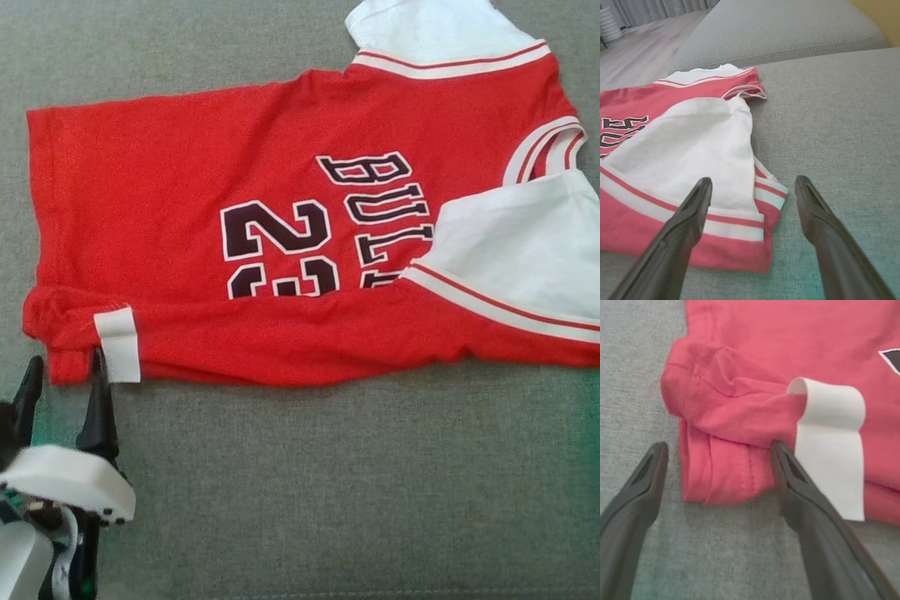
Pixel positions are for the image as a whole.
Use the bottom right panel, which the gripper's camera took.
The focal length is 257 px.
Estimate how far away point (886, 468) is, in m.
0.103
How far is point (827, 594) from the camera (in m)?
0.062
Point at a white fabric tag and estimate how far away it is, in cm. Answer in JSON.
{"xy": [829, 441], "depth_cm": 10.2}
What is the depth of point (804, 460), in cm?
10.1
